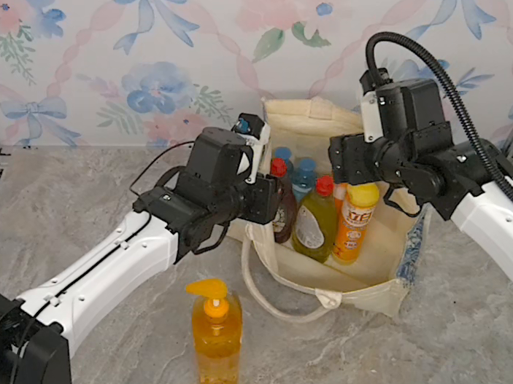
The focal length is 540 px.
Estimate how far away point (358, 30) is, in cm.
105.1
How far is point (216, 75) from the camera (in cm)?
112.6
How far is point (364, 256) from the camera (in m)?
1.052
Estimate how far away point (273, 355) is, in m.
0.933
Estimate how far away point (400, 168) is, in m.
0.626
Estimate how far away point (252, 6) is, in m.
1.004
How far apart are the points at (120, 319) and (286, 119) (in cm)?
45.7
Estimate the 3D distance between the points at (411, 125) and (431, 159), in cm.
5.7
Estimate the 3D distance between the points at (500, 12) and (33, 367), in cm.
100.8
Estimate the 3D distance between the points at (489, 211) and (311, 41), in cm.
63.4
